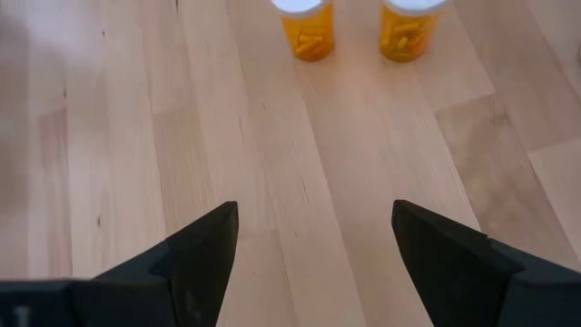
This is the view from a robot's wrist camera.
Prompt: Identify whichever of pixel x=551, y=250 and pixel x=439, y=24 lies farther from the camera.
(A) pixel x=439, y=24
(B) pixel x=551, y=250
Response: A

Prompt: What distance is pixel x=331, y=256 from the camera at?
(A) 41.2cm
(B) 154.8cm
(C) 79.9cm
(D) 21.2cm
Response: D

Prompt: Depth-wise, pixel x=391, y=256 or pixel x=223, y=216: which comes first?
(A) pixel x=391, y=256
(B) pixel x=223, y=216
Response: B

